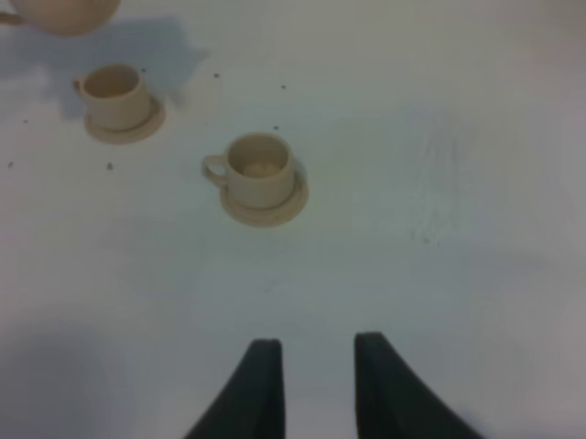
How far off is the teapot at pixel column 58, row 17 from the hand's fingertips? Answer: It's 39.8 centimeters.
